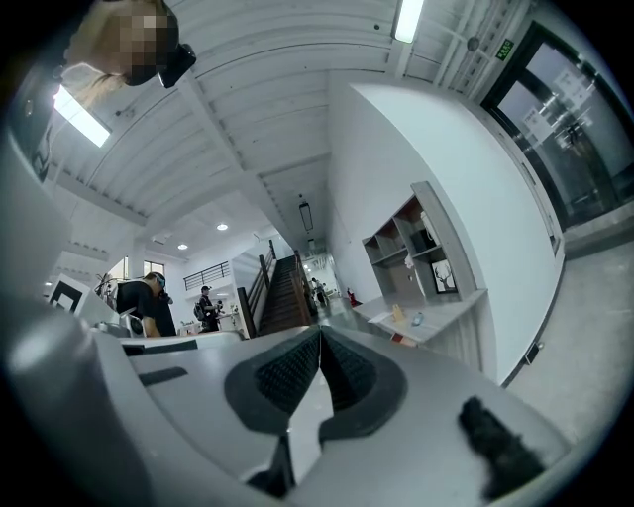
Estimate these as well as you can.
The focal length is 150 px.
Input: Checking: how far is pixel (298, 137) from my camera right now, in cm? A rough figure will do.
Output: approximately 169 cm
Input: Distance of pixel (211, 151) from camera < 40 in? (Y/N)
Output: N
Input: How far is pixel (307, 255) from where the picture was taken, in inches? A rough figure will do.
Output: approximately 190 in
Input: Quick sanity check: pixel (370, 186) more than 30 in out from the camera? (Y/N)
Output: Y
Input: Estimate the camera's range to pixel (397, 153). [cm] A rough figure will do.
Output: approximately 78 cm
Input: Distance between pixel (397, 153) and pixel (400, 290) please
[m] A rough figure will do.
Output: approximately 1.11 m
